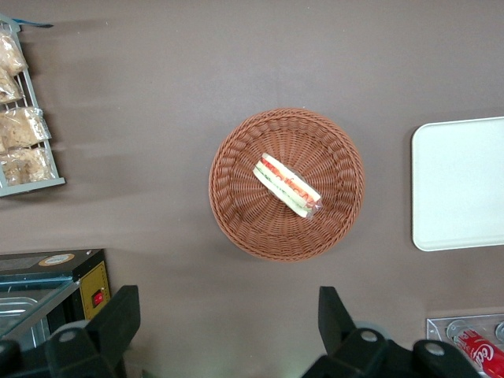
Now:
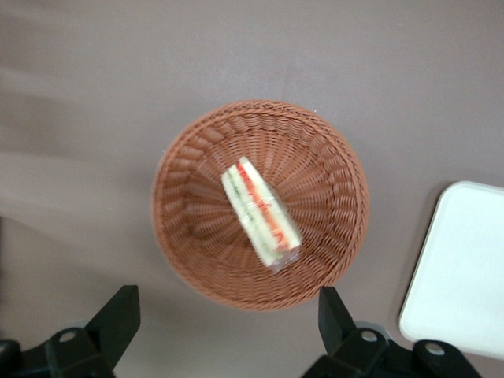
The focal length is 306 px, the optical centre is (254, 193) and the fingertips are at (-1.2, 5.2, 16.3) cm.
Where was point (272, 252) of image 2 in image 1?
[304, 207]
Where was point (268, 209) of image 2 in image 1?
[292, 182]
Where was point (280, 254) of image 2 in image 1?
[310, 207]
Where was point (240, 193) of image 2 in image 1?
[270, 178]
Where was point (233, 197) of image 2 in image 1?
[266, 182]
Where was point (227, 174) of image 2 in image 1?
[256, 168]
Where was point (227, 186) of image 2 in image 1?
[259, 176]
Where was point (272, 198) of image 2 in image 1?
[293, 174]
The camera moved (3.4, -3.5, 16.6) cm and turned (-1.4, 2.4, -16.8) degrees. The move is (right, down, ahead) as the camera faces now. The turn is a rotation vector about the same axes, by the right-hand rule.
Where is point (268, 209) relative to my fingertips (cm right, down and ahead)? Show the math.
In image 1: (292, 182)
Lens distortion: small
Corrected for the turn = (292, 182) rotated by (1.4, -2.4, 16.8) degrees = (282, 184)
Disparity in y = 184 - 209 = -25 px
Pixels from centre = 184 - 193 = -9 px
Depth = (focal length * move down - pixels from centre * move ahead) / disparity = (306 * (-3.5) - (-9) * 16.6) / (-25) = (-1071 - (-149.4)) / (-25) = -921.6 / (-25) = 36.9 cm
Right of the camera = (x - centre x) * depth / focal length = (268 - 254) * 36.9 / 306 = 1.7 cm
Down from the camera = (y - centre y) * depth / focal length = (209 - 193) * 36.9 / 306 = 1.9 cm
Offset = (right, down, depth) - fingertips = (1.7, 1.9, 36.9) - (-1.2, 5.2, 16.3) = (2.9, -3.3, 20.6) cm
Between the fingers? no
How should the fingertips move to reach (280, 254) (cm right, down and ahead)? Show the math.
In image 1: (310, 207)
Lens distortion: small
Corrected for the turn = (310, 207) rotated by (1.4, -2.4, 16.8) degrees = (292, 213)
Disparity in y = 213 - 254 = -41 px
Pixels from centre = 213 - 193 = 20 px
Depth = (focal length * move down - pixels from centre * move ahead) / disparity = (306 * (-3.5) - 20 * 16.6) / (-41) = (-1071 - 332) / (-41) = -1403 / (-41) = 34.2 cm
Right of the camera = (x - centre x) * depth / focal length = (280 - 254) * 34.2 / 306 = 2.9 cm
Down from the camera = (y - centre y) * depth / focal length = (254 - 193) * 34.2 / 306 = 6.8 cm
Offset = (right, down, depth) - fingertips = (2.9, 6.8, 34.2) - (-1.2, 5.2, 16.3) = (4.1, 1.6, 17.9) cm
Between the fingers? no
